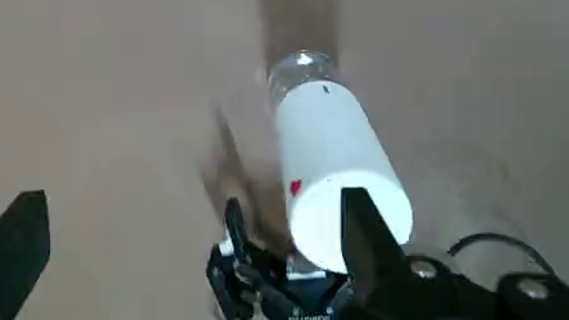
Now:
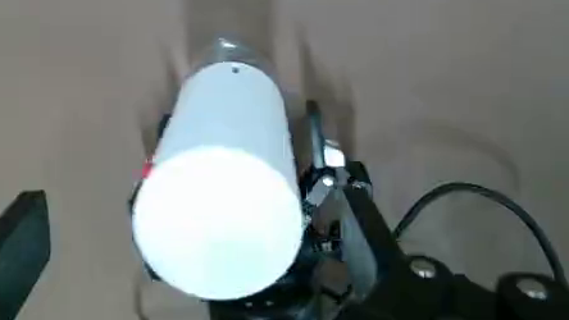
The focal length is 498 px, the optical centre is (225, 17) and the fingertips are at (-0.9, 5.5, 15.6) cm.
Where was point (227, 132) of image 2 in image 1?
[350, 157]
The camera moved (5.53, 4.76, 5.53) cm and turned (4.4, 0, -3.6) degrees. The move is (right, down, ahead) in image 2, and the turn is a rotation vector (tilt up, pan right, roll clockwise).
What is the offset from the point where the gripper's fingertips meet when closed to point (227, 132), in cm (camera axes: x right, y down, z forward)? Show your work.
In image 1: (350, 157)
Lens distortion: small
With the camera's turn undone = (350, 157) rotated by (-4.4, 0, 3.6) degrees = (343, 207)
Disparity in x = 343 - 227 = 116 px
Pixels from centre = 343 - 225 = 118 px
Depth = (focal length * move right - pixels from centre * move ahead) / disparity = (498 * 5.53 - 118 * 5.53) / 116 = (2753.94 - 652.54) / 116 = 2101.4 / 116 = 18.1 cm
Right of the camera = (x - centre x) * depth / focal length = (227 - 225) * 18.1 / 498 = 0.1 cm
Down from the camera = (y - centre y) * depth / focal length = (132 - 17) * 18.1 / 498 = 4.2 cm
From the fingertips = (right, down, depth) - fingertips = (0.1, 4.2, 18.1) - (-0.9, 5.5, 15.6) = (1.0, -1.3, 2.5) cm
If I closed now, would that point be between the fingertips? no
